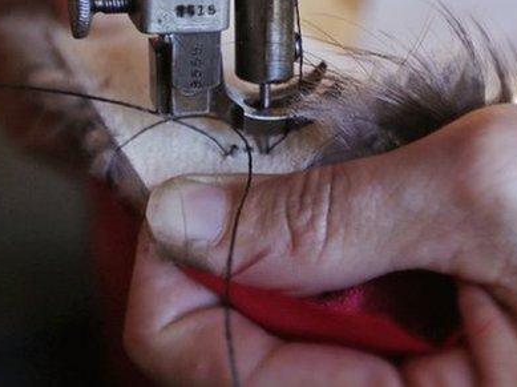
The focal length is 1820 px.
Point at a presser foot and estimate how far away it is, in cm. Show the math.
Location: (273, 113)
Edges: (230, 124), (323, 80)
Size in pixels = √((323 - 230)² + (124 - 80)²) = 103 px
Physical size ≈ 1.9 cm
Depth = focal length × physical size / size in pixels = 1820 × 1.9 / 103 = 33.6 cm
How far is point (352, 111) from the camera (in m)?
0.34
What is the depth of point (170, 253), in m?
0.32
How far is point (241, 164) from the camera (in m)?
0.34
